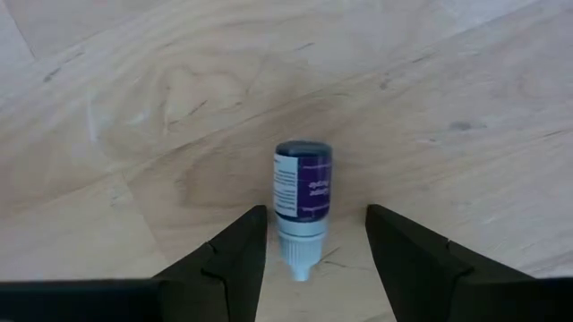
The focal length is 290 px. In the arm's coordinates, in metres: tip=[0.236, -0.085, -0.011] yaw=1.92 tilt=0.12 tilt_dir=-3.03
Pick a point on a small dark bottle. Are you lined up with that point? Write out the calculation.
Small dark bottle: pixel (301, 201)
Going straight down, the gripper lands at: (315, 214)
Gap right in the image ~ -0.006 m
Gap up in the image ~ 0.010 m
Image right, in the arm's axes = (cos(yaw), sin(yaw)) = (cos(1.92), sin(1.92)) = (-0.342, 0.940)
Image up, in the arm's axes = (-sin(yaw), cos(yaw)) = (-0.940, -0.342)
Move = gap right * image right + gap up * image up = -0.006 * (-0.342, 0.940) + 0.010 * (-0.940, -0.342) = (-0.007, -0.009) m
Target = tip + move = (0.236, -0.085) + (-0.007, -0.009) = (0.229, -0.094) m
Distance to move = sqrt((-0.007)**2 + (-0.009)**2) = 0.011 m
Lined up (within 0.02 m)? 0.011 < 0.02, so yes
